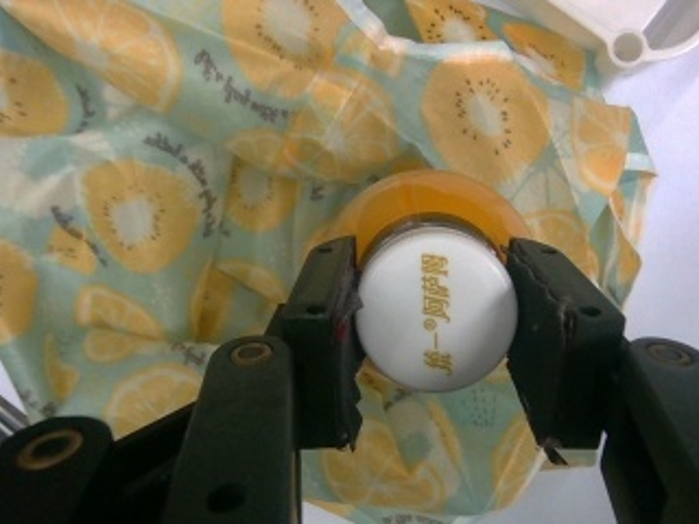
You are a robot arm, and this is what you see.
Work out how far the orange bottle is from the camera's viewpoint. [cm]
Close to 12 cm.
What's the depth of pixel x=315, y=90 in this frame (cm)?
Maybe 17 cm.
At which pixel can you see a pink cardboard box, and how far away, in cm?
I can't tell, because I don't see any pink cardboard box.
